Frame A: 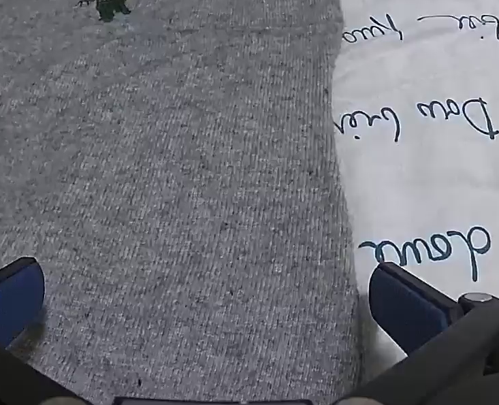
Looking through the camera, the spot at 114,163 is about 0.204 meters away.
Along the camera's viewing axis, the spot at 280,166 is 0.196 meters out.
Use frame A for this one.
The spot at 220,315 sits 0.165 meters from the camera.
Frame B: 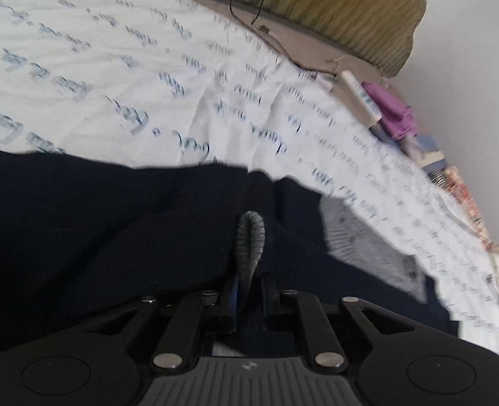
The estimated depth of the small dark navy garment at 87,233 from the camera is 0.119 meters.
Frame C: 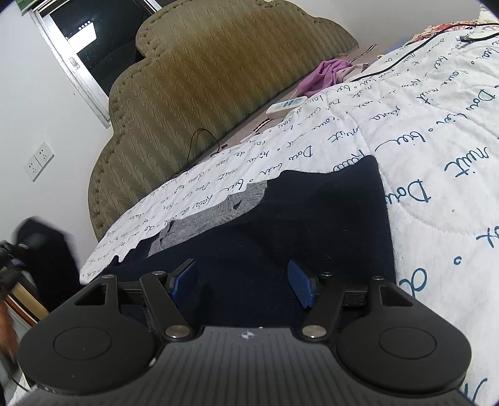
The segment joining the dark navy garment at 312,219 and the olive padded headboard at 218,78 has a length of 1.056 meters.
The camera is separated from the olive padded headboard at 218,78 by 0.983 meters.
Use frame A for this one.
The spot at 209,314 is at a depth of 0.166 meters.
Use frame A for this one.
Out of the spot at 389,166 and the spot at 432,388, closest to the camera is the spot at 432,388.
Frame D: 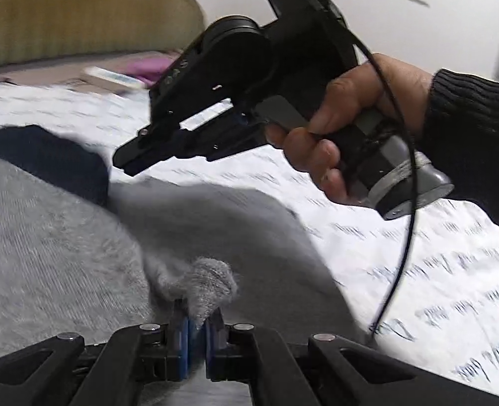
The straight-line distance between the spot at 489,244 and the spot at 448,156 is 0.347 meters.
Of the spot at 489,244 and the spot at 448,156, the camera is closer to the spot at 448,156.
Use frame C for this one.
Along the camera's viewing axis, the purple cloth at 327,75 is 0.614 meters out.
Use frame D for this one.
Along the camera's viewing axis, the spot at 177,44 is 1.819 meters out.
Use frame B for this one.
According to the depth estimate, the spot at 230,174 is 0.202 meters from the camera.
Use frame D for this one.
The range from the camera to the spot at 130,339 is 0.090 meters.
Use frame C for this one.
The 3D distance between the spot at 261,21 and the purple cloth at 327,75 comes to 0.794 meters.
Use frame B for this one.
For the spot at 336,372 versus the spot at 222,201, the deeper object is the spot at 222,201.
